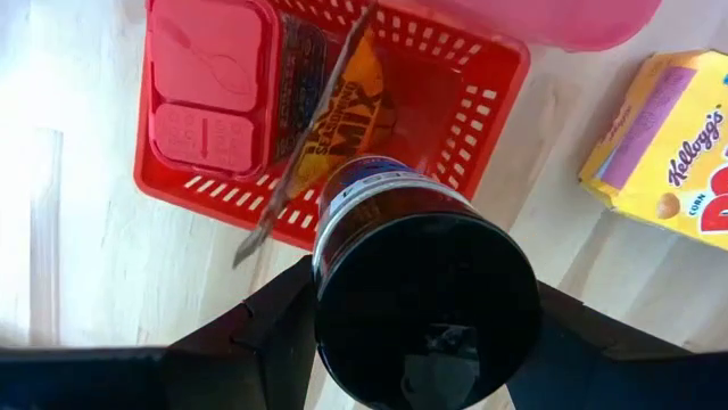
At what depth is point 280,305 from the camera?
7.4cm

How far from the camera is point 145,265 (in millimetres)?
260

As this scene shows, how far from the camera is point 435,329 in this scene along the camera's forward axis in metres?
0.075

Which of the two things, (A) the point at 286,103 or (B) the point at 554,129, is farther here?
(B) the point at 554,129

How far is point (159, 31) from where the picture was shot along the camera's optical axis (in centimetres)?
12.3

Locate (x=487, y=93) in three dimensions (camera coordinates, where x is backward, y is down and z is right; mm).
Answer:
(-161, -50, 53)

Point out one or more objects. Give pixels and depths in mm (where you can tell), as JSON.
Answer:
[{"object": "pink moulded plastic pack", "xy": [209, 90], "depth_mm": 128}, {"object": "brown-orange seasoning mix packet", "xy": [354, 97], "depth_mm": 160}, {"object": "red slotted plastic basket", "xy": [488, 97], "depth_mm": 159}, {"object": "blue-and-white label", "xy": [375, 182]}]

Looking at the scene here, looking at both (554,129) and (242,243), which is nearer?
(554,129)

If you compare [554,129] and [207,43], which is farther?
[554,129]

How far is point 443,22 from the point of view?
0.135 m

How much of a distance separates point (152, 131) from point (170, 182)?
0.156 feet

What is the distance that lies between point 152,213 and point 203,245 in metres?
0.039

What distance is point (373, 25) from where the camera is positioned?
0.545 feet

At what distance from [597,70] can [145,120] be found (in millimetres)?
218

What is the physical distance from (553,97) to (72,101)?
0.283 metres

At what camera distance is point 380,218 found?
0.077 meters

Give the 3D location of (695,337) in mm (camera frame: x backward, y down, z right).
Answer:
(-231, 81, 207)

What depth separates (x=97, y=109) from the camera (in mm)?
225
